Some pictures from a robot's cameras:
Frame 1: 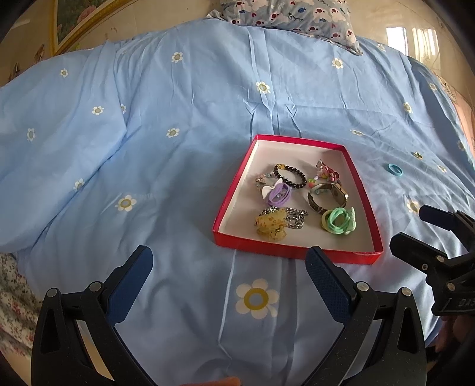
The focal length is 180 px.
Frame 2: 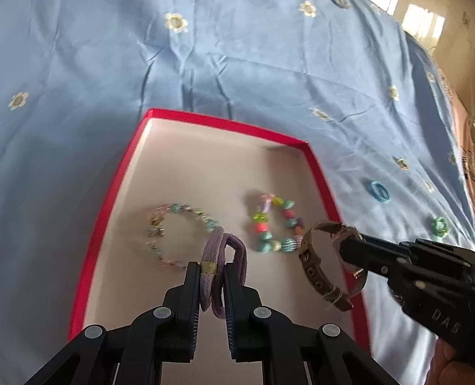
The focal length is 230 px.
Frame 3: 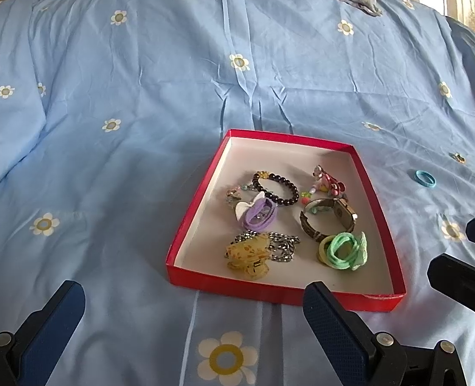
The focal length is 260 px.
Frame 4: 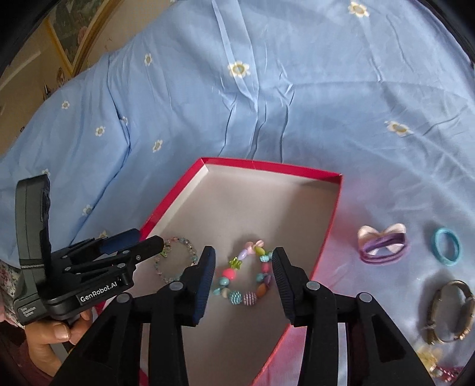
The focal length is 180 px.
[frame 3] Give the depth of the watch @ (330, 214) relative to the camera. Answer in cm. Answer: 29.4 cm
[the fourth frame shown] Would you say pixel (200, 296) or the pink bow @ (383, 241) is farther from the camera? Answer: The pink bow @ (383, 241)
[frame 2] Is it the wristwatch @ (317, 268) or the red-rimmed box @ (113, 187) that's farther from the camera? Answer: The red-rimmed box
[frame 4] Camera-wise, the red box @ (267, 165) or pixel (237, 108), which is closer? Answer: The red box @ (267, 165)
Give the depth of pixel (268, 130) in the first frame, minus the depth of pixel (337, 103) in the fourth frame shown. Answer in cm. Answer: 22.9 cm
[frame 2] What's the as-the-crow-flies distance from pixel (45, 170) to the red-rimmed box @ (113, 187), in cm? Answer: 12.3 cm
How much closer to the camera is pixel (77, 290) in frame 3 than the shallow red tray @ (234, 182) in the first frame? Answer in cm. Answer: 18.7 cm
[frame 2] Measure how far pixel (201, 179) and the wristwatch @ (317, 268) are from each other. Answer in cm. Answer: 14.2 cm
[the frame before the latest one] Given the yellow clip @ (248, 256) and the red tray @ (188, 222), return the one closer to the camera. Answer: The yellow clip
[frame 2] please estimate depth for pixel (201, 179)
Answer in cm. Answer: 22.2 cm
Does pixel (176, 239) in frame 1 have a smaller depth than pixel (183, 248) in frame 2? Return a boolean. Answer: False
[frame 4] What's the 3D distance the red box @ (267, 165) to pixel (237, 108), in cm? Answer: 21.2 cm
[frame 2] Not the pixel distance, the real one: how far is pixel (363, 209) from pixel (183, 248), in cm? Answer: 23.6 cm
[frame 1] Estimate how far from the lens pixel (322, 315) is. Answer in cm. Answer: 13.4 cm
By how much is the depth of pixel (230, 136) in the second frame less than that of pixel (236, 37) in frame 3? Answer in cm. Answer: 25.6 cm
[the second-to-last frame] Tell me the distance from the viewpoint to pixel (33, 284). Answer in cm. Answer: 22.1 cm
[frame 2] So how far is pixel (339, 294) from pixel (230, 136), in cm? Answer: 21.7 cm
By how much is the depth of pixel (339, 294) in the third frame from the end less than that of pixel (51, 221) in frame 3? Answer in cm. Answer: 19.1 cm
